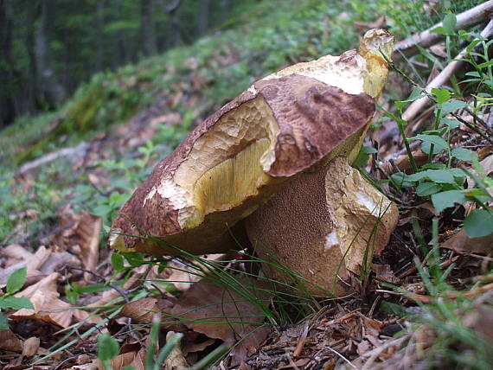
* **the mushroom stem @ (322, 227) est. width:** 71 millimeters.
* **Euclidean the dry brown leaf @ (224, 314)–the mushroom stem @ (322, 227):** 78 millimeters.
